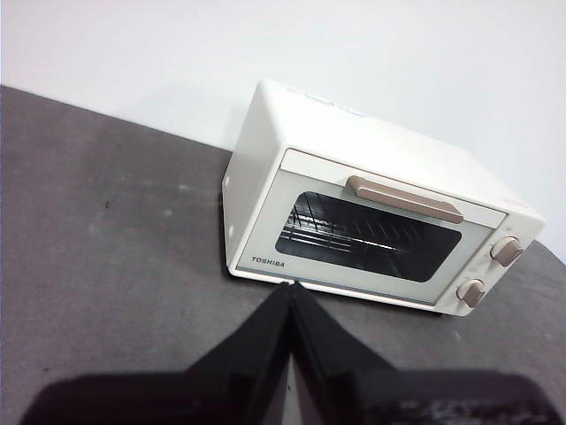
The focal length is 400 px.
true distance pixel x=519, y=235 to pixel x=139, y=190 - 20.1 inches
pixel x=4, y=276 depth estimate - 15.0 inches
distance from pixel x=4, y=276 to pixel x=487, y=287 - 22.3 inches
